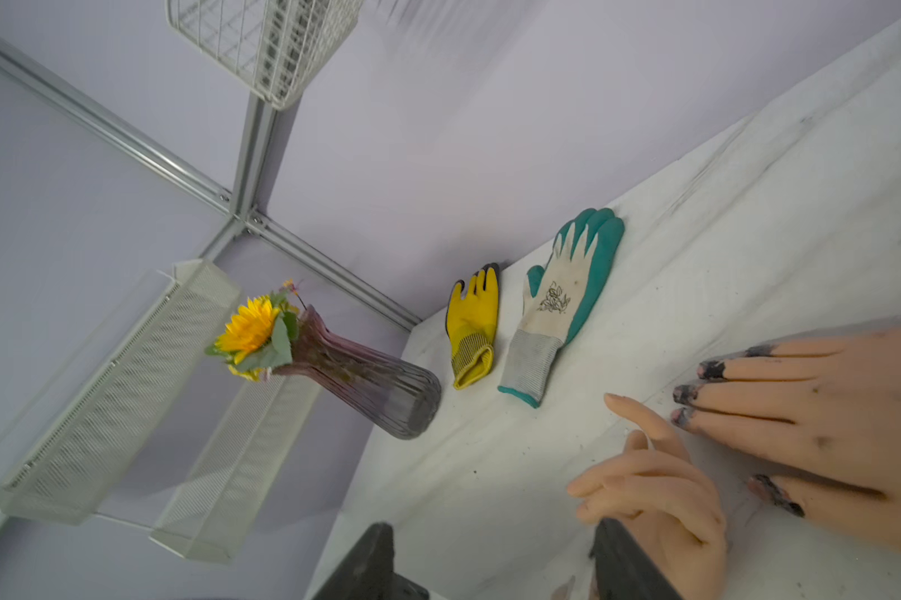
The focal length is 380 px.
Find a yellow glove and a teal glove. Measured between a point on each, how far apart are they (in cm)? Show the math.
Yellow glove: at (475, 305), depth ~ 56.7 cm
Teal glove: at (565, 287), depth ~ 41.1 cm
Difference in the image plane ~ 10.4 cm
Depth difference = 56.7 - 41.1 = 15.6 cm
Total distance = sqrt(difference in the image plane**2 + depth difference**2) = sqrt(10.4**2 + 15.6**2) = 18.7 cm
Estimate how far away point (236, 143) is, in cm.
58.9
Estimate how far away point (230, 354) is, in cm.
41.5
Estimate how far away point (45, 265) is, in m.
0.547
